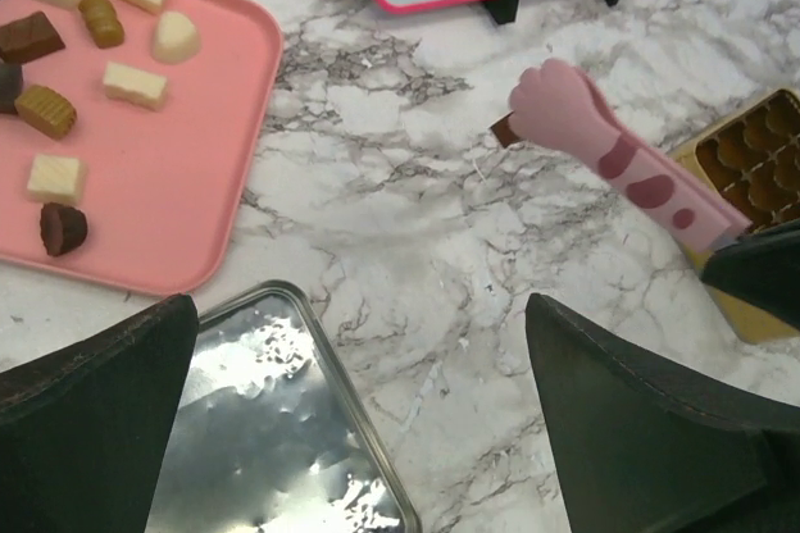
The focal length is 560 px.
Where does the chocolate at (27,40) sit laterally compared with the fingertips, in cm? Left by 20.3 cm
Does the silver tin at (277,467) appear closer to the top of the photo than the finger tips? No
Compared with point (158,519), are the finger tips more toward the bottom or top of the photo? Top
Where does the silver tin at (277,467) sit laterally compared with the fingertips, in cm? Left by 5.5 cm
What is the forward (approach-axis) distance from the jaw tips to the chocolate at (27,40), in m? 0.219 m
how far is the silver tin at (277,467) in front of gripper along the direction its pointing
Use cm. 2.1 cm
